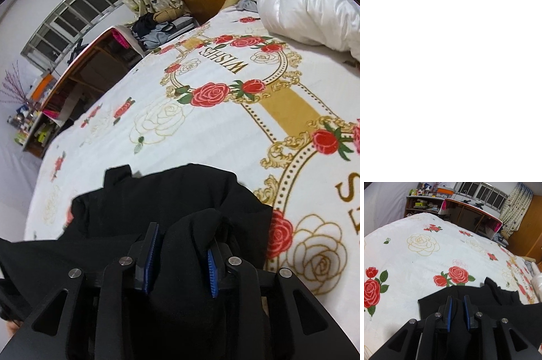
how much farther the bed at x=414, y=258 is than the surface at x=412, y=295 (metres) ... 0.10
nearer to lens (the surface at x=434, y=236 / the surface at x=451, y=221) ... surface at x=434, y=236
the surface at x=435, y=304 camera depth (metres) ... 0.19
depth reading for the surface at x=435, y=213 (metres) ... 1.10
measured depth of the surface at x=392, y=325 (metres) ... 0.13
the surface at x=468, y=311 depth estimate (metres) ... 0.08
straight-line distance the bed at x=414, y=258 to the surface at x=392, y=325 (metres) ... 0.25
